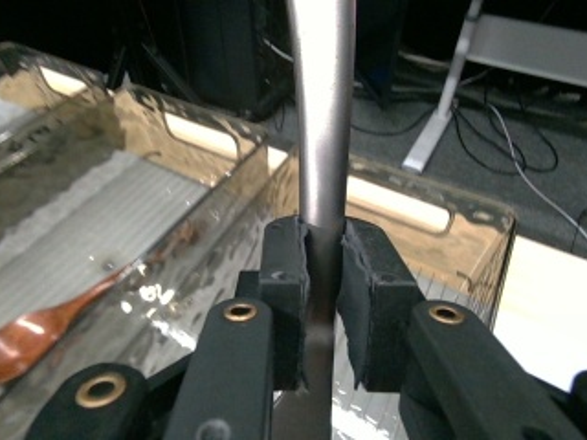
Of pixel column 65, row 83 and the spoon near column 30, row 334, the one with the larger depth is pixel column 65, row 83.
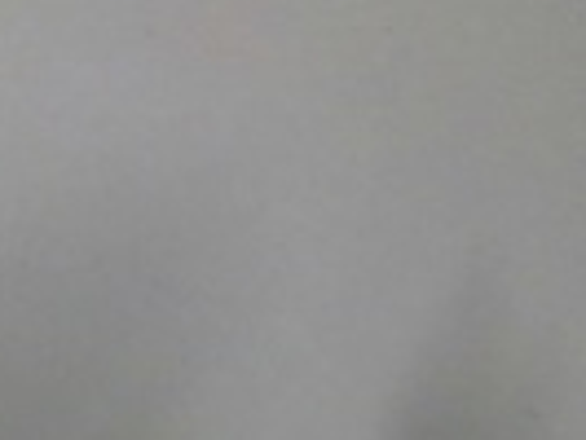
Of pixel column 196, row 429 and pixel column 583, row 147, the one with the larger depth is pixel column 583, row 147.
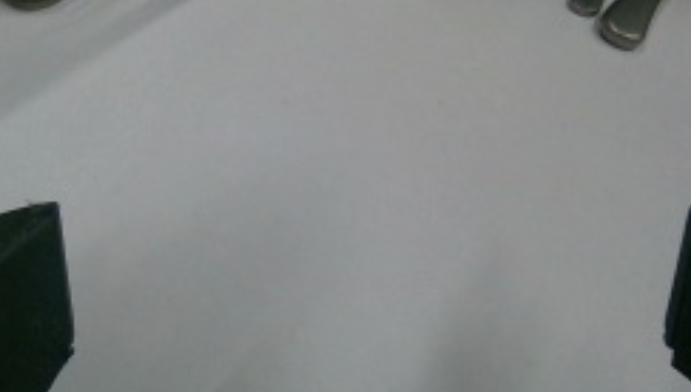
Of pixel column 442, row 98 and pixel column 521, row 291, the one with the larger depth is pixel column 442, row 98.
